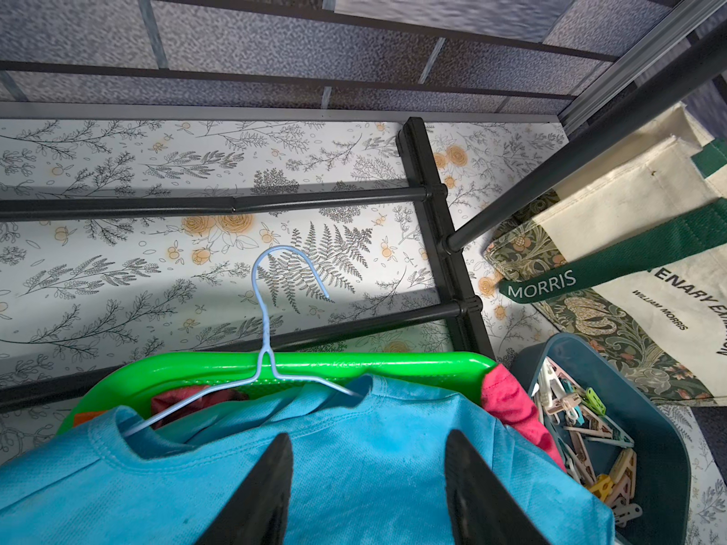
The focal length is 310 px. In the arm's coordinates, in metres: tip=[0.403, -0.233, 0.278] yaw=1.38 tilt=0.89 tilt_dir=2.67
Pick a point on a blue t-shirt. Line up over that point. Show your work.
Blue t-shirt: pixel (207, 491)
Going straight down, the gripper lands at: (299, 419)
Error right in the image: about -0.057 m
Error up in the image: about -0.037 m
Image right, in the arm's axes = (cos(yaw), sin(yaw)) = (cos(1.38), sin(1.38)) = (0.190, 0.982)
Image up, in the arm's axes = (-sin(yaw), cos(yaw)) = (-0.982, 0.190)
Move = error right * image right + error up * image up = -0.057 * (0.190, 0.982) + (-0.037) * (-0.982, 0.190) = (0.026, -0.063) m
New position = tip + move = (0.403, -0.233) + (0.026, -0.063) = (0.429, -0.296) m
Distance to move = sqrt(0.026^2 + (-0.063)^2) = 0.068 m
Lined up before moving (within 0.02 m)? 0.068 >= 0.02, so no
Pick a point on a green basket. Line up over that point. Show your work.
Green basket: pixel (348, 366)
Going straight down, the gripper lands at: (299, 419)
Error right in the image: about 0.039 m
Error up in the image: about 0.037 m
Image right, in the arm's axes = (cos(yaw), sin(yaw)) = (cos(1.38), sin(1.38)) = (0.190, 0.982)
Image up, in the arm's axes = (-sin(yaw), cos(yaw)) = (-0.982, 0.190)
Move = error right * image right + error up * image up = 0.039 * (0.190, 0.982) + 0.037 * (-0.982, 0.190) = (-0.029, 0.045) m
New position = tip + move = (0.403, -0.233) + (-0.029, 0.045) = (0.374, -0.188) m
Distance to move = sqrt((-0.029)^2 + 0.045^2) = 0.054 m
Lined up before moving (within 0.02 m)? 0.054 >= 0.02, so no
